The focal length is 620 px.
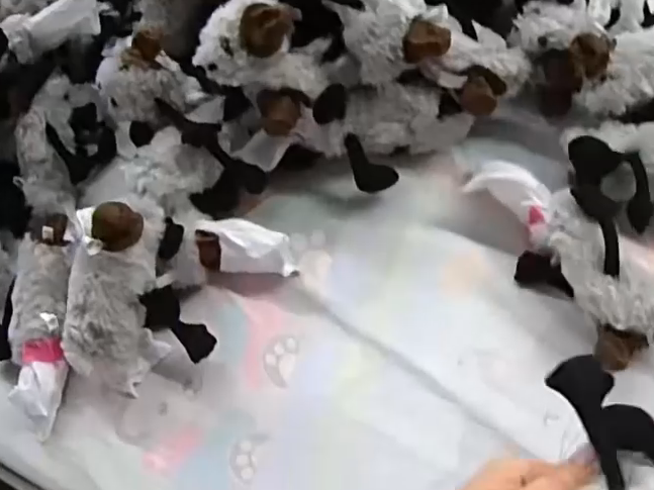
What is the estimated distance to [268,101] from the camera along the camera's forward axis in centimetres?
50.6

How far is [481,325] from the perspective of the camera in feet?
1.546

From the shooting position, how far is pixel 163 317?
542mm

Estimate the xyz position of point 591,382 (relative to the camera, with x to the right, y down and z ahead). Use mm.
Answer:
(129, 67, 279)

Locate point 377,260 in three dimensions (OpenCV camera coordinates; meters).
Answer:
(0.042, 0.014, 0.524)

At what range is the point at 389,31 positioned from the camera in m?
0.455

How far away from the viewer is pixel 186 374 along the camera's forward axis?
0.510m

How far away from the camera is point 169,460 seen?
1.559 feet

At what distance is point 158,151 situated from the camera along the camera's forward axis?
0.526 meters

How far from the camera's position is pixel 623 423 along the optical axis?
0.261 m

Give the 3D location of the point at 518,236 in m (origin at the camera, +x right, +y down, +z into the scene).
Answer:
(0.159, -0.009, 0.507)

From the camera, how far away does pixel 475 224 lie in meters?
0.520
